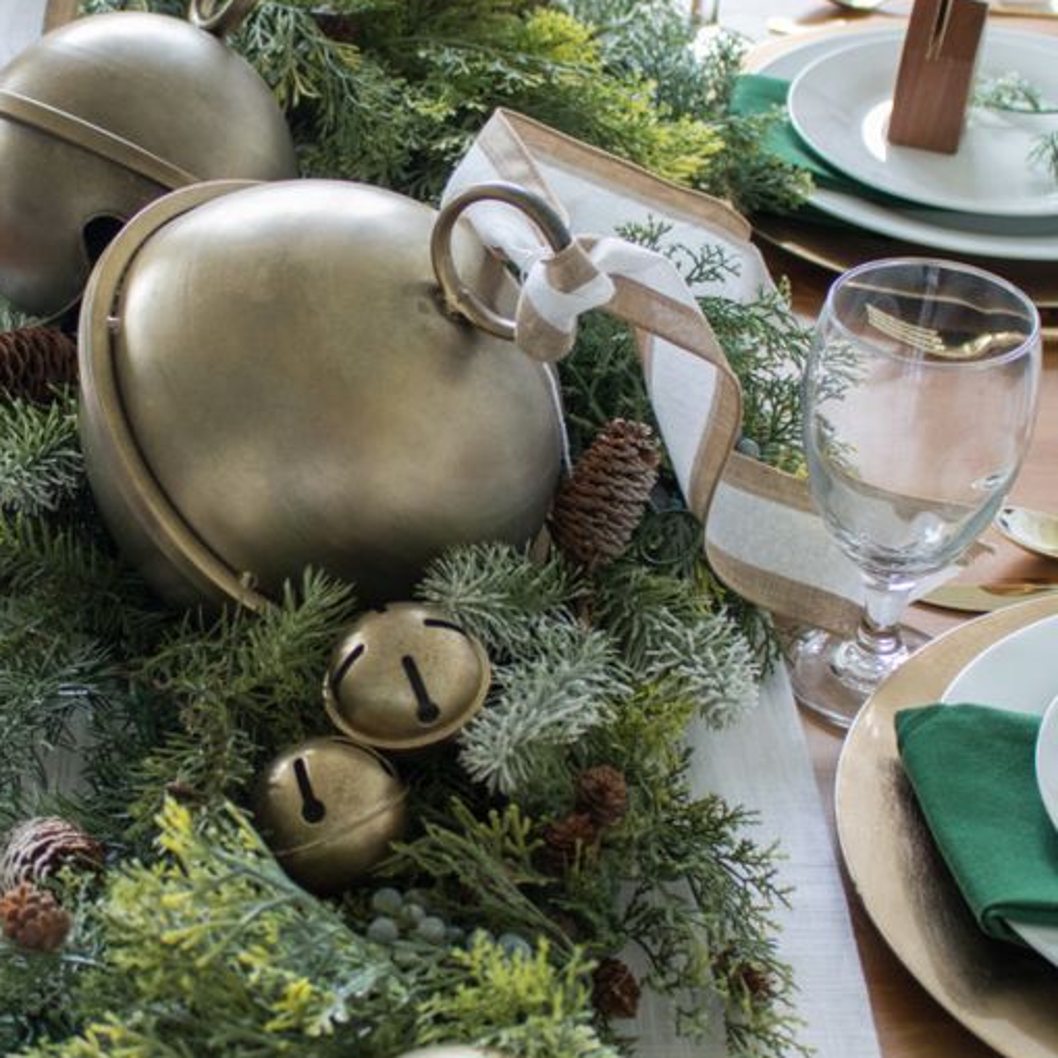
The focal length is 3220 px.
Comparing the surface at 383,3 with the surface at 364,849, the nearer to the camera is the surface at 364,849.
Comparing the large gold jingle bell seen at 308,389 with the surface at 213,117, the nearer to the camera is the large gold jingle bell seen at 308,389.
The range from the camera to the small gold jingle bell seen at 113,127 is 1.5 metres.
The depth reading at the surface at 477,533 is 1.3 metres.
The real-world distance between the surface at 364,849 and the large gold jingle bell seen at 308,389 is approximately 0.2 metres.
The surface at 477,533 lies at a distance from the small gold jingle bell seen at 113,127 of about 0.3 metres.
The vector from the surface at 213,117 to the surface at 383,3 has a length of 0.2 metres.
